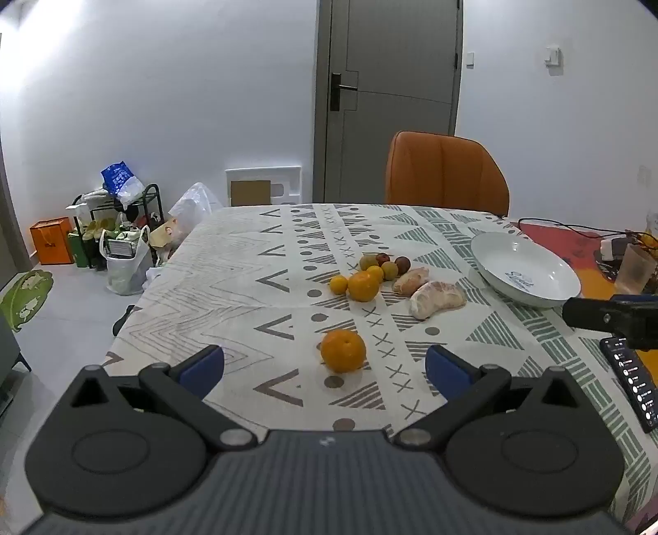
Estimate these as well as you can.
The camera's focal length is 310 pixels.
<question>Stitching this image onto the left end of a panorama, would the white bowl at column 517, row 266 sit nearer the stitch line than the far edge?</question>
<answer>Yes</answer>
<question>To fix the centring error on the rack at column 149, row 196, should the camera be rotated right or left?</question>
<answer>Left</answer>
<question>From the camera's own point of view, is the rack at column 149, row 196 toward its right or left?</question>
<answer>Left</answer>
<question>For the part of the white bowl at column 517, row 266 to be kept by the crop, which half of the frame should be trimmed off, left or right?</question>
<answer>Left</answer>
